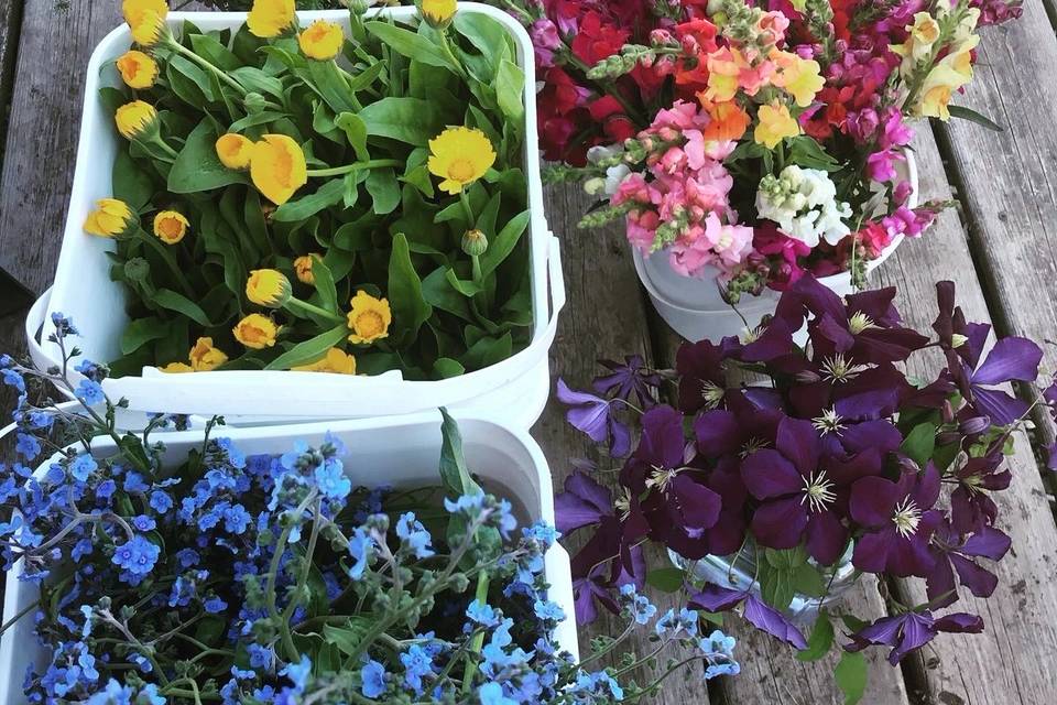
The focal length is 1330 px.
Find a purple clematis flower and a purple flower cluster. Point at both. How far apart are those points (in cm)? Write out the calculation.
Purple clematis flower: at (911, 631), depth ≈ 84.0 cm
Purple flower cluster: at (812, 458), depth ≈ 79.1 cm
Offset across the image ≈ 13.5 cm
Depth offset = 84.0 - 79.1 = 4.9 cm
Distance = sqrt(offset across the image^2 + depth offset^2) = sqrt(13.5^2 + 4.9^2) = 14.4 cm
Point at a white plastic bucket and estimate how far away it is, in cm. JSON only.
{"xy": [706, 299], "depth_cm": 102.1}
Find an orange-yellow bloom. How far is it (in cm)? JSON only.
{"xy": [278, 167], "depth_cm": 83.6}
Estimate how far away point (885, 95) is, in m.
0.88
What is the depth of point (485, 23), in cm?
90.7
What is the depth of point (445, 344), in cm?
89.0
